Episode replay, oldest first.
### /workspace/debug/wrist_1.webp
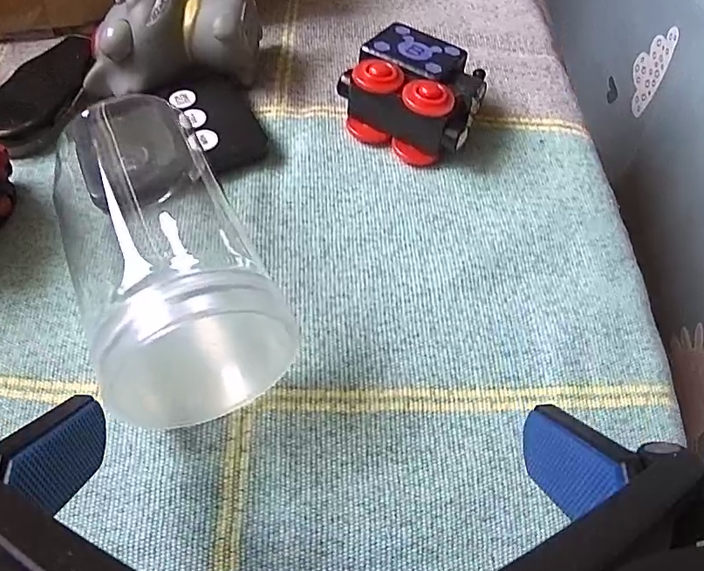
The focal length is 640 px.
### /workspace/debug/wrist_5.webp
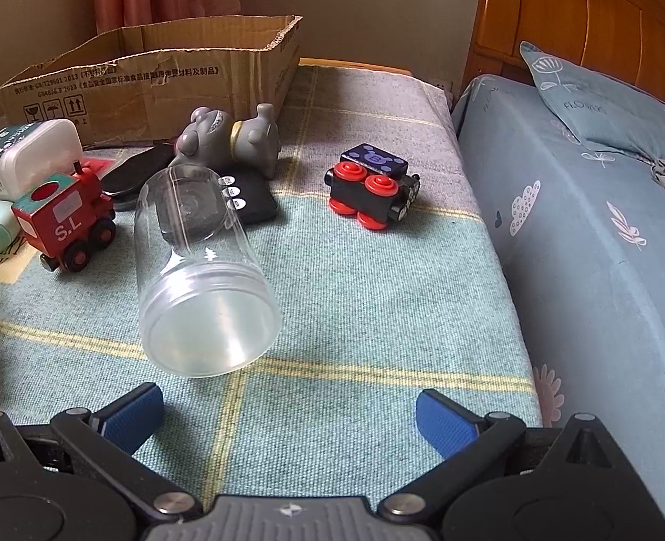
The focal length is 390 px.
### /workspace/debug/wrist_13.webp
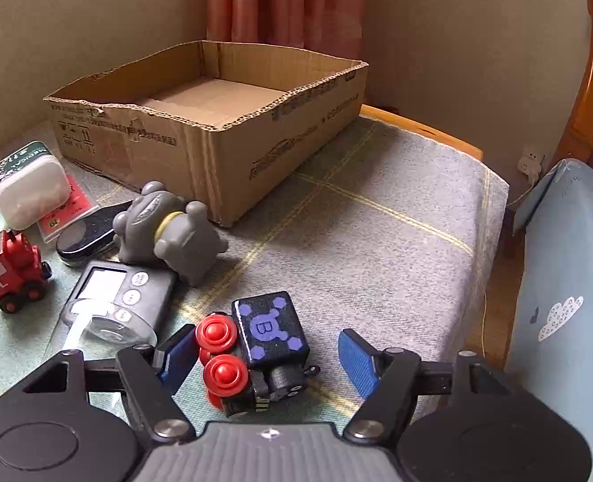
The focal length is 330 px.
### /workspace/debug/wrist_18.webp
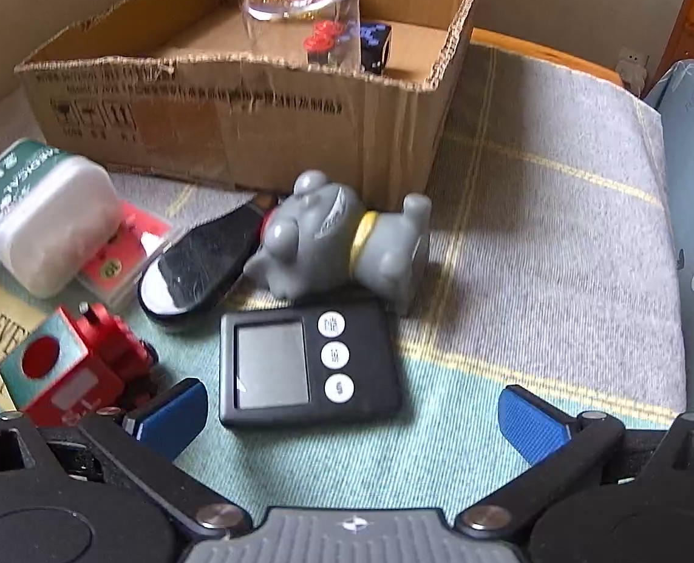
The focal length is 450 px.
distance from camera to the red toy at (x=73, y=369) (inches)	5
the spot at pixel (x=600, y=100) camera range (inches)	12
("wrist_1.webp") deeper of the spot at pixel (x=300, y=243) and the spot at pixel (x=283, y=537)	spot at pixel (x=300, y=243)
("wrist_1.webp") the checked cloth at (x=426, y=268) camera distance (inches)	9
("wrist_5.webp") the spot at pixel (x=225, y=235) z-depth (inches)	6
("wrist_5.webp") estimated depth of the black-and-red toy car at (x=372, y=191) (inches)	8
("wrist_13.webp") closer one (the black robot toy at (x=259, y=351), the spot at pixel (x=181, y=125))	black robot toy at (x=259, y=351)
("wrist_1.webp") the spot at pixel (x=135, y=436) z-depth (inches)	7
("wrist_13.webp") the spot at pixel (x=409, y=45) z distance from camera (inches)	38
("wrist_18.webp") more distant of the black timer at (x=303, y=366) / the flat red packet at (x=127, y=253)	flat red packet
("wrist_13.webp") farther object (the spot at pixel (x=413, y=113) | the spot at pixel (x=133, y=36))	spot at pixel (x=413, y=113)
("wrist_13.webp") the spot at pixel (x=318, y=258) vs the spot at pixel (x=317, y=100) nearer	spot at pixel (x=318, y=258)
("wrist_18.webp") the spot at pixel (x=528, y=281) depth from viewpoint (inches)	8
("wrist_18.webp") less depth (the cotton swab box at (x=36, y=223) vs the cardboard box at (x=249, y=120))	cotton swab box
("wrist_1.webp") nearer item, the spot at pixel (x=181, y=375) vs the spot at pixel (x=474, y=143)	spot at pixel (x=181, y=375)
